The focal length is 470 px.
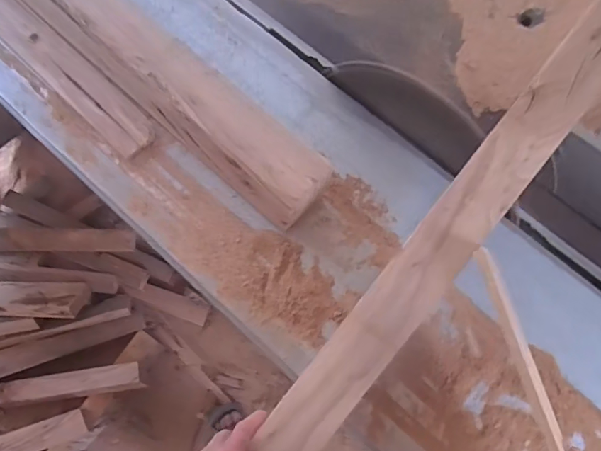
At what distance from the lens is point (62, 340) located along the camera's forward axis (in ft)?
4.01

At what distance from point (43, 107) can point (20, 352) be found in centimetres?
95.7

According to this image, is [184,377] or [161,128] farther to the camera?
[184,377]

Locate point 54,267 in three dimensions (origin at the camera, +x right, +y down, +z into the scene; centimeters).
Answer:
(-73.2, 12.8, 131.9)

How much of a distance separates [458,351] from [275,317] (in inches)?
8.01

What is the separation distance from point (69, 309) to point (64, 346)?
12.7cm

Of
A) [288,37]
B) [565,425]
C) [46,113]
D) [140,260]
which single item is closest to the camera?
[565,425]

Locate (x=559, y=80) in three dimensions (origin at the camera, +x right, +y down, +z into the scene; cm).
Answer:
(23.9, -13.1, 48.3)

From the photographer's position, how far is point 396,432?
0.48m

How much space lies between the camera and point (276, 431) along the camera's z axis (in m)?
0.42

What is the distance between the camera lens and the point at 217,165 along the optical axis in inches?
21.55

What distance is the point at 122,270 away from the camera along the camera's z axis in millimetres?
1274

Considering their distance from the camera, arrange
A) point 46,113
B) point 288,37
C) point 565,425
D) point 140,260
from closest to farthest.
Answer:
point 565,425, point 46,113, point 288,37, point 140,260

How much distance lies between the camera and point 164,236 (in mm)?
530

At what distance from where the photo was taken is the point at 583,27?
0.49m

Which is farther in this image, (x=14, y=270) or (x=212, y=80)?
(x=14, y=270)

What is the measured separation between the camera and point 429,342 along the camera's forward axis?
0.51 meters

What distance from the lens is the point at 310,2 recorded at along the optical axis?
2.244 ft

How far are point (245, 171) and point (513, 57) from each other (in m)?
0.41

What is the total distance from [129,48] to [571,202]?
542 mm

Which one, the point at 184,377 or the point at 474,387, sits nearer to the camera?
the point at 474,387

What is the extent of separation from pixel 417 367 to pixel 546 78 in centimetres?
31.0

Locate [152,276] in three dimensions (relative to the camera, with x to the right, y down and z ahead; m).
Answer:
(-0.430, 0.152, 1.302)
